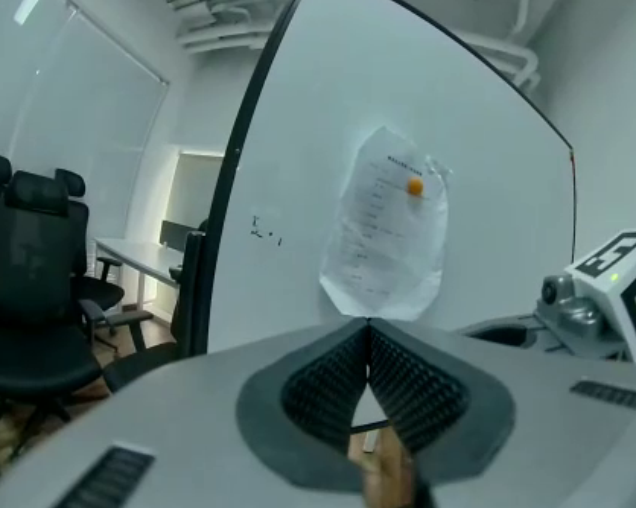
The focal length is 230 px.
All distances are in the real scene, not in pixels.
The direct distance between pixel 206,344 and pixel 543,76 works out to 2908 millimetres.
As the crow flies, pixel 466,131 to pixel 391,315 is 402 millimetres.
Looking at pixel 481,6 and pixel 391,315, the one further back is pixel 481,6.
